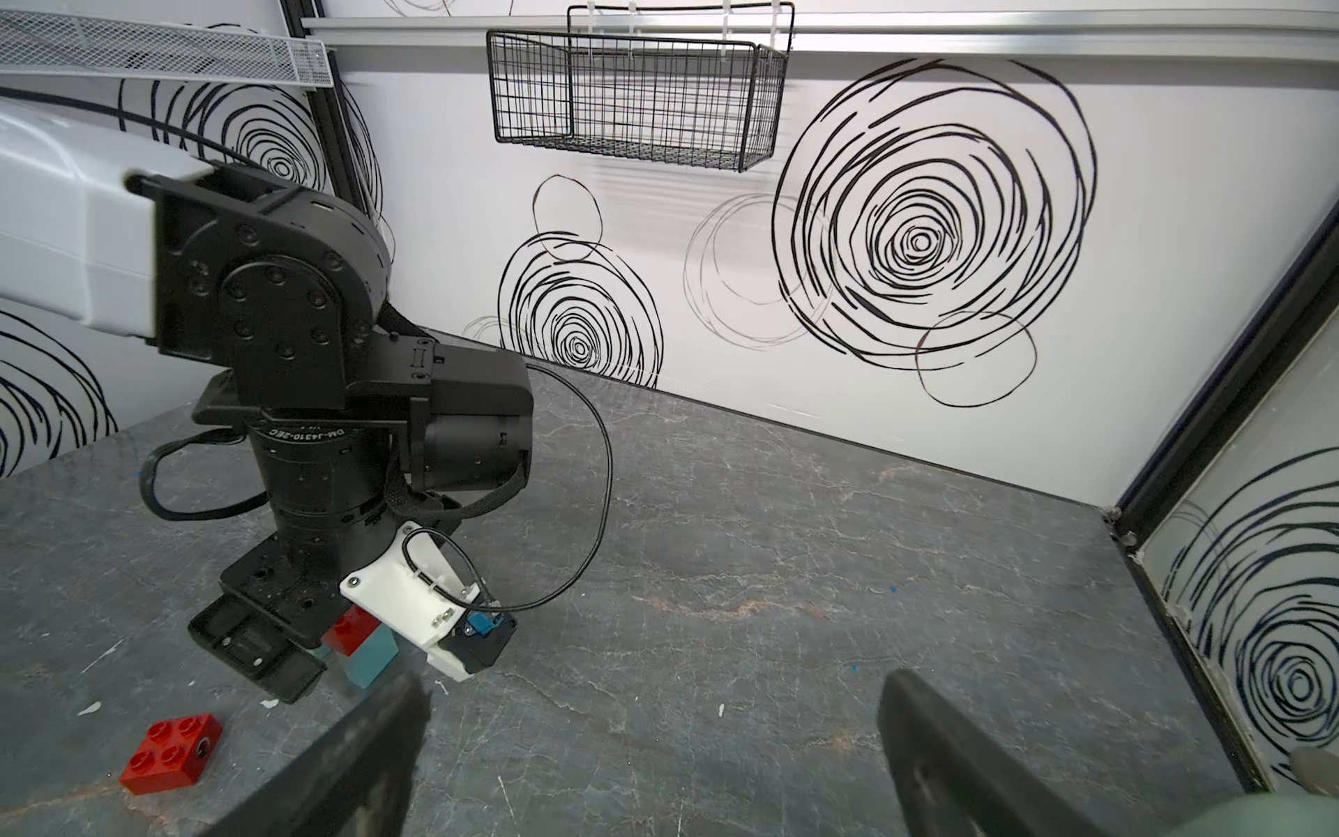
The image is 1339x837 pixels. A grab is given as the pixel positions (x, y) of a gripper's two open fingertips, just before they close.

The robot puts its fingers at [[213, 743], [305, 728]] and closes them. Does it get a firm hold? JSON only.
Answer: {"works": false, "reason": "finger_hits_object"}

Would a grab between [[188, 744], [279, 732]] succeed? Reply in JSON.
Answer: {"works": false, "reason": "finger_hits_object"}

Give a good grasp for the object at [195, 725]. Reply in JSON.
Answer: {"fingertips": [[130, 828], [237, 699]]}

